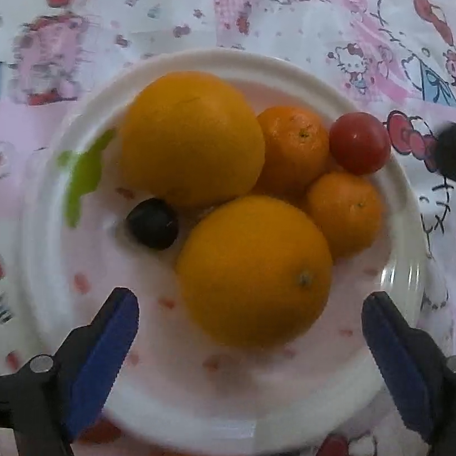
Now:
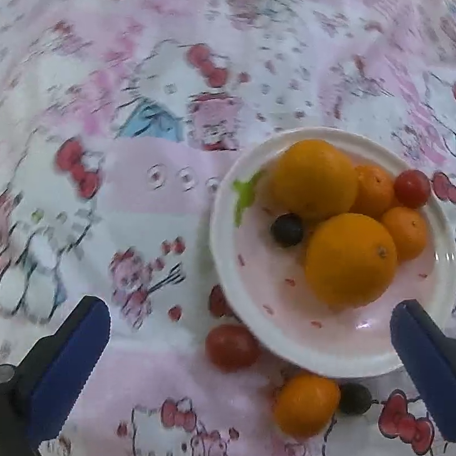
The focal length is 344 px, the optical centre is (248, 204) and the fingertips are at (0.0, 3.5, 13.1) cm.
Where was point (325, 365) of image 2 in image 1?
[225, 438]
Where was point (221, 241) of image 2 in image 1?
[43, 259]
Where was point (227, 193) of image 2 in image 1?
[52, 176]
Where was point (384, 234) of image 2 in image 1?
[309, 233]
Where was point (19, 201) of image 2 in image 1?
out of view
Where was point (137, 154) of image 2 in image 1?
out of view
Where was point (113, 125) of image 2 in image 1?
out of view
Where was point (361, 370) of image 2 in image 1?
[281, 436]
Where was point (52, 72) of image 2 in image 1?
out of view
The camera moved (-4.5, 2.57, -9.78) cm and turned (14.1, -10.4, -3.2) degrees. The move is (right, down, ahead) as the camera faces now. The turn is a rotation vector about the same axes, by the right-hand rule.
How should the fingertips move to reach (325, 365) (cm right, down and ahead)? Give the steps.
Match in image 1: (225, 438)
Lens distortion: too large to triangulate
Depth by eye ≈ 19.0 cm
Right of the camera ≈ 4.7 cm
Down from the camera ≈ 9.9 cm
Offset = (right, down, depth) - fingertips = (4.7, 9.9, 19.0) - (0.0, 3.5, 13.1) = (4.7, 6.4, 5.9) cm
Between the fingers? no
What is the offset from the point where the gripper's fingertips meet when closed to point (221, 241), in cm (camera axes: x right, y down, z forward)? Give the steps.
Match in image 1: (43, 259)
Lens distortion: too large to triangulate
Depth by eye ≈ 22.0 cm
Right of the camera = (x - centre x) · depth / focal length = (221 - 248) · 22.0 / 344 = -1.7 cm
Down from the camera = (y - centre y) · depth / focal length = (241 - 204) · 22.0 / 344 = 2.4 cm
Offset = (right, down, depth) - fingertips = (-1.7, 2.4, 22.0) - (0.0, 3.5, 13.1) = (-1.7, -1.1, 8.9) cm
Between the fingers? no
